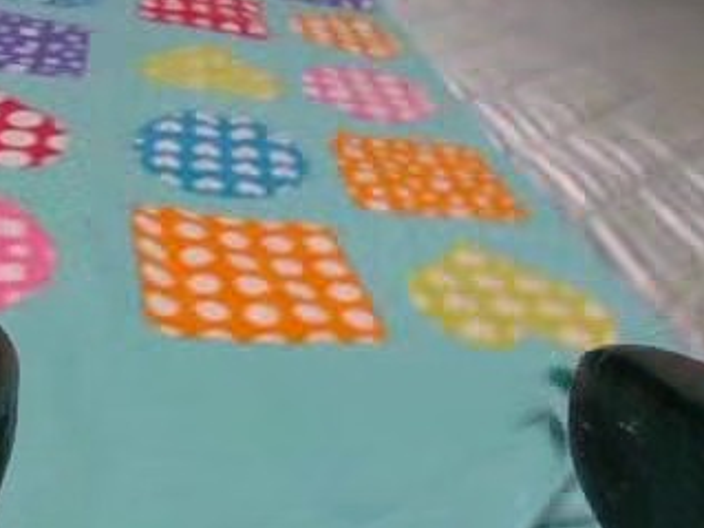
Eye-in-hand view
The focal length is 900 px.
Is the spot at pixel [667, 405] or is the spot at pixel [38, 175] the farther one from the camera?
Answer:
spot at pixel [38, 175]
How far from the camera would you say the spot at pixel [148, 381] is, in millimetres? Digits only.
Answer:
405
How much distance separates the camera from the spot at pixel [614, 197], in millimetres? Digits only.
Answer:
752
Depth to the spot at pixel [583, 275], please. Give it in millimetres. Digits only.
Answer:
613
How much distance separates the camera from the spot at pixel [446, 522], in millimetres? Digits only.
Answer:
352
